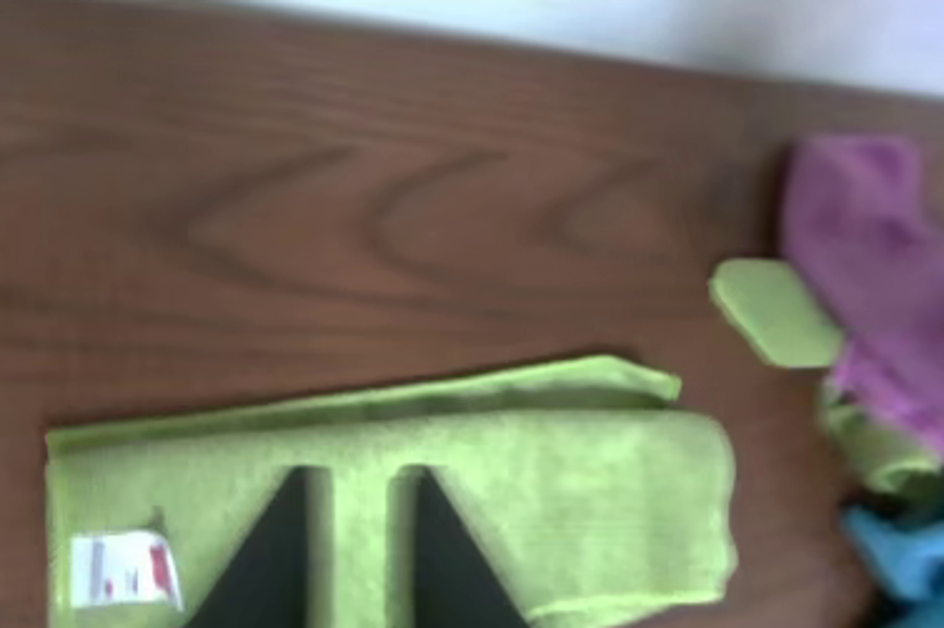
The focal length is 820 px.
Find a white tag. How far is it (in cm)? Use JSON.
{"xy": [123, 564], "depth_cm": 26.1}
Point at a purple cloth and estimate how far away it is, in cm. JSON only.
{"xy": [940, 306], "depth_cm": 43.1}
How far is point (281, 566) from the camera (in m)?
0.068
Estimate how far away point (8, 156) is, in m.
0.312
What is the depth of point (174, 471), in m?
0.281
